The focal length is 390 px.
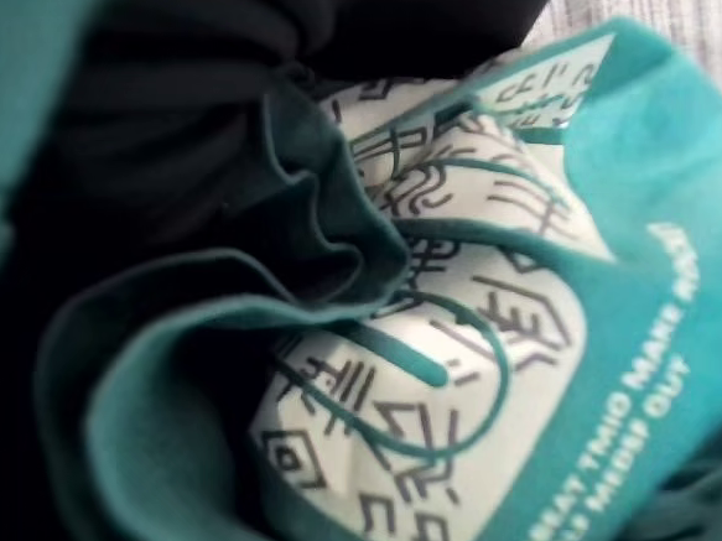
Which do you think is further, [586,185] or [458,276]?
[586,185]

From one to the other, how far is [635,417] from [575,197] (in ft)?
0.147

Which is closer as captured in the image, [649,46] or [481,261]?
[481,261]

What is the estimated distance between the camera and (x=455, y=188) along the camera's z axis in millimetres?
79

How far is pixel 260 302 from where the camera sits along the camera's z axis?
2.12 inches

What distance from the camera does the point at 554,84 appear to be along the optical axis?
9.6 cm

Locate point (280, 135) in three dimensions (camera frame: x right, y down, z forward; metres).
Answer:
(-0.016, -0.026, 0.076)

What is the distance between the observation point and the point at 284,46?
0.212ft

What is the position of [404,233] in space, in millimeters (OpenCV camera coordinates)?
(8, -7, 78)

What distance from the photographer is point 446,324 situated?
0.071 meters

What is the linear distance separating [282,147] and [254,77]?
0.015 meters

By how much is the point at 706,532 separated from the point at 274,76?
106 mm

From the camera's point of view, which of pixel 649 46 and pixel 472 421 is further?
pixel 649 46

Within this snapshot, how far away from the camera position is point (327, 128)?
7.7 centimetres

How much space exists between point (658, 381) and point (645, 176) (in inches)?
1.77

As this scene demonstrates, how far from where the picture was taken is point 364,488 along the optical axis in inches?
2.71

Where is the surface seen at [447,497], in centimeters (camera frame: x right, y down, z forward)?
(1.5, 4.1, 7.0)

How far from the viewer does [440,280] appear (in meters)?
0.073

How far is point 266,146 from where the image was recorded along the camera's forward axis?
0.070 m

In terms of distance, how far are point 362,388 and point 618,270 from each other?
0.055 metres

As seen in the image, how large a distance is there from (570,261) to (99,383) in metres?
0.075
